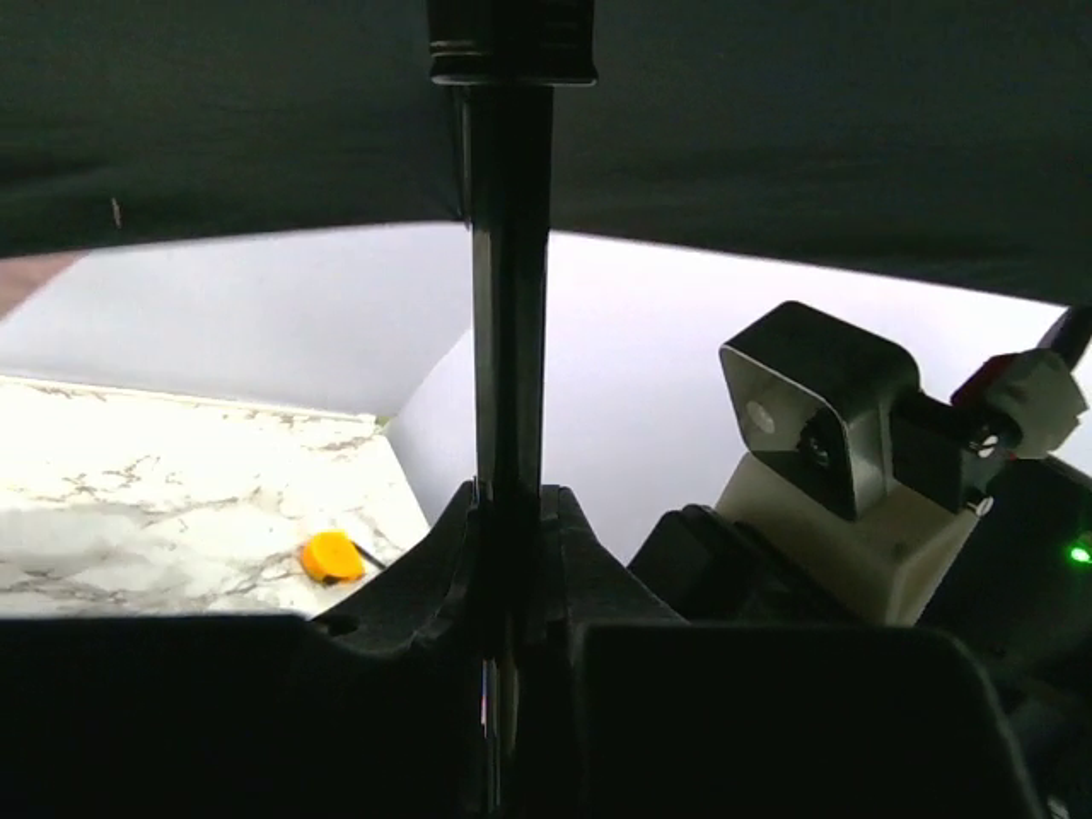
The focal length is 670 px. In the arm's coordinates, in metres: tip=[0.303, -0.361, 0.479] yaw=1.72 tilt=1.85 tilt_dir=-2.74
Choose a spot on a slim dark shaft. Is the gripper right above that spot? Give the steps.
Slim dark shaft: pixel (509, 307)
Going straight down, the gripper lands: below the picture
Gap right in the picture ≈ -0.035 m
Gap up in the picture ≈ -0.027 m (measured in the arm's xy plane; from this camera angle, the point appears above the landing spot)
Picture right, in the arm's axes = (cos(yaw), sin(yaw)) = (cos(1.72), sin(1.72)) = (-0.149, 0.989)
Picture up, in the arm's axes = (-sin(yaw), cos(yaw)) = (-0.989, -0.149)
Move = gap right × picture right + gap up × picture up = -0.035 × (-0.149, 0.989) + (-0.027) × (-0.989, -0.149) = (0.032, -0.031) m
New position = tip + move = (0.303, -0.361) + (0.032, -0.031) = (0.335, -0.392) m
Distance to move = √(0.032² + (-0.031)²) = 0.045 m
Lined up (within 0.02 m)? 0.045 ≥ 0.02, so no
